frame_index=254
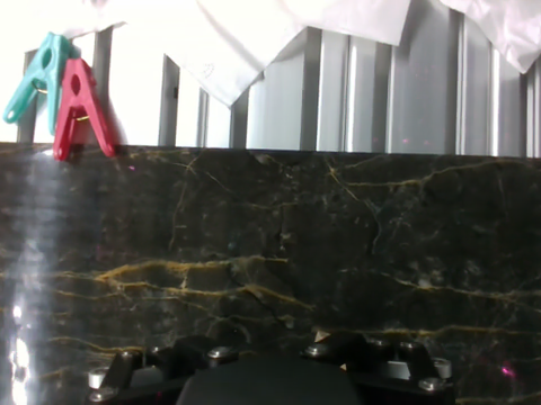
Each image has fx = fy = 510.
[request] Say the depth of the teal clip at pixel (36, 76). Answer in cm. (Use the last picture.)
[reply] 28.0 cm
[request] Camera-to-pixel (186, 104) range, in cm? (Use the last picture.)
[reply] 28.8 cm
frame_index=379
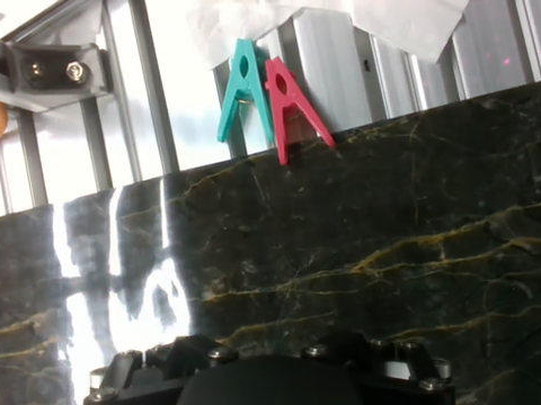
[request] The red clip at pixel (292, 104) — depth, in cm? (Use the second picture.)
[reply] 26.3 cm
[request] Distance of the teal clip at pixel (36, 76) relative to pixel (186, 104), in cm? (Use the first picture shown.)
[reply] 8.1 cm
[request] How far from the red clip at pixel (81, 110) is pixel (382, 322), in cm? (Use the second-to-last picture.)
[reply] 20.0 cm
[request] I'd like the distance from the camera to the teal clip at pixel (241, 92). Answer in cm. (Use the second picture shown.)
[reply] 27.2 cm
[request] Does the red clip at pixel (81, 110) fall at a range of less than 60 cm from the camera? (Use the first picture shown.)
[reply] Yes
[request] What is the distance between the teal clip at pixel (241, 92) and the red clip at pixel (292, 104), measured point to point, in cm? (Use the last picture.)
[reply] 2.9 cm
